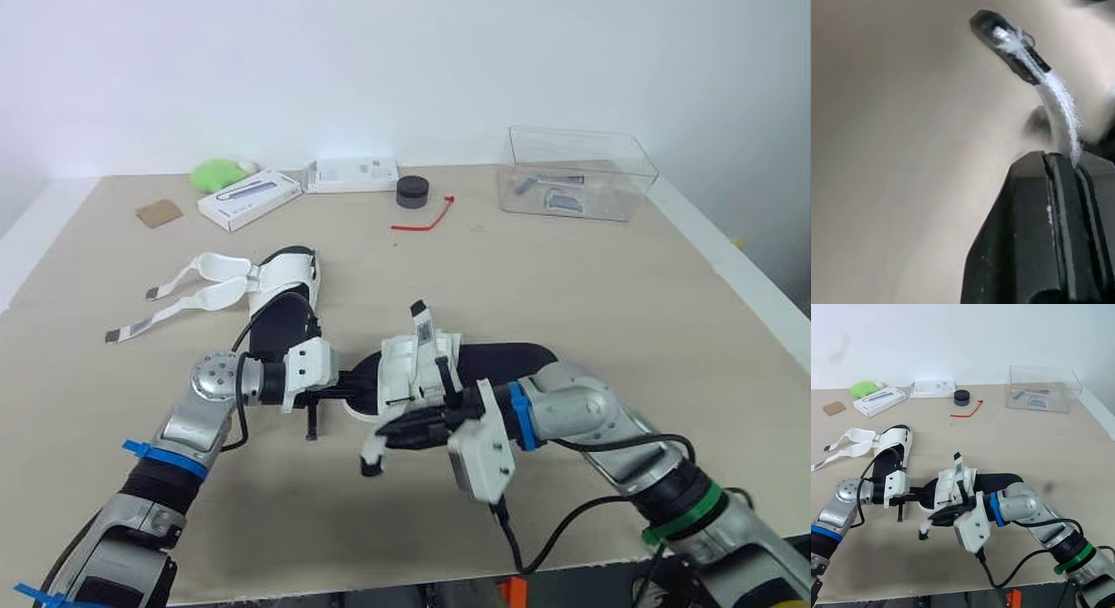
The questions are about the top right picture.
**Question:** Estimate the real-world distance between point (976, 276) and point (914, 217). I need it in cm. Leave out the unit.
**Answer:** 10.3

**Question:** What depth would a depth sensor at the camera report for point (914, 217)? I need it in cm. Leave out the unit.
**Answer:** 16.3

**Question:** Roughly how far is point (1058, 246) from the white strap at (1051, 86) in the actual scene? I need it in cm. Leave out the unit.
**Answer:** 3.5

